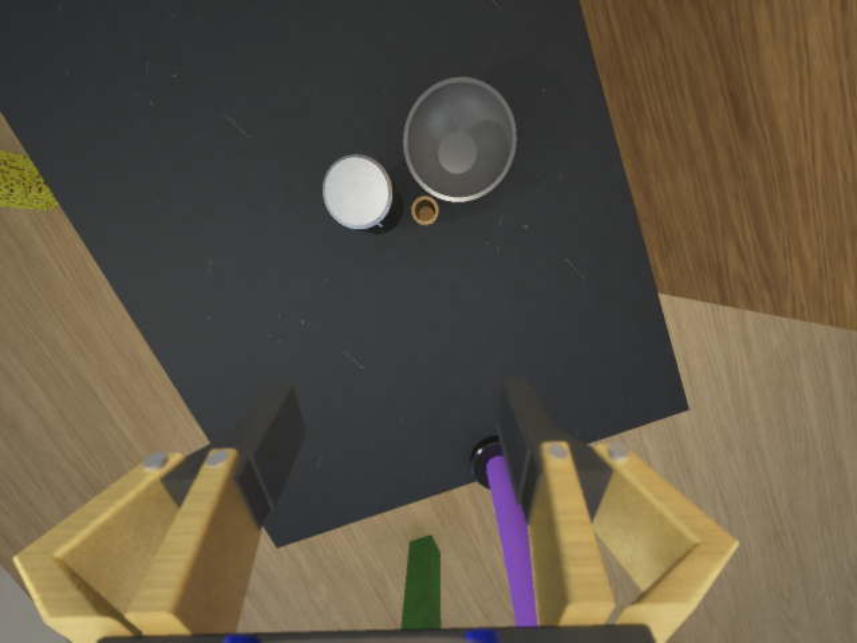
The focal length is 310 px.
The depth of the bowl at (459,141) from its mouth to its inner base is 4.2 centimeters.
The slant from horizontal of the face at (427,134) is 38°.
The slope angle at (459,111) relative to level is 38°.
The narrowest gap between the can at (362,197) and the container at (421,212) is 1.6 centimeters.
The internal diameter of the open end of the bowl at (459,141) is 12.4 centimeters.
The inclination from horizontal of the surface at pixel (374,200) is 0°.
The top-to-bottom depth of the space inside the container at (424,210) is 4.7 centimeters.
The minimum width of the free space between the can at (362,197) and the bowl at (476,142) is 2.4 centimeters.
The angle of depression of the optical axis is 77°.
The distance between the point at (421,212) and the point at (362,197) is 12.1 centimeters.
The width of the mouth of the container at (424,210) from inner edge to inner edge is 2.5 centimeters.
